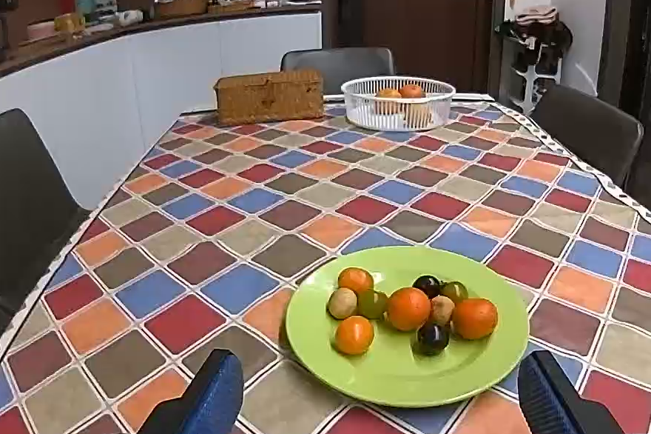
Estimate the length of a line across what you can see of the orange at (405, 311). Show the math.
Physical size ≈ 4.0 cm
Edges: (392, 325), (424, 293)
Size in pixels = √((424 − 392)² + (325 − 293)²) = 45 px
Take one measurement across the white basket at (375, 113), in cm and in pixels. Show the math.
Physical size ≈ 23.0 cm
Edges: (345, 103), (450, 103)
Size in pixels = 450 − 345 = 105 px
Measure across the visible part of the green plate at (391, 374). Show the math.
Physical size ≈ 21.7 cm
Edges: (285, 326), (527, 326)
Size in pixels = 527 − 285 = 242 px
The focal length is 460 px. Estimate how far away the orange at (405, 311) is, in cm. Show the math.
Distance = focal length × physical size ÷ size in pixels = 460 × 4.0 ÷ 45 = 40.9 cm
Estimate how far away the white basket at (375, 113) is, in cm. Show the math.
Distance = focal length × physical size ÷ size in pixels = 460 × 23.0 ÷ 105 = 100.8 cm
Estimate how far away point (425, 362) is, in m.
0.38
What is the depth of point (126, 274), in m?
0.49
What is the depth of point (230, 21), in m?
1.78
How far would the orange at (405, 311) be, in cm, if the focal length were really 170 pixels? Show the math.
Distance = focal length × physical size ÷ size in pixels = 170 × 4.0 ÷ 45 = 15.1 cm
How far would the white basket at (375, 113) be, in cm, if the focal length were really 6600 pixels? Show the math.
Distance = focal length × physical size ÷ size in pixels = 6600 × 23.0 ÷ 105 = 1445.7 cm
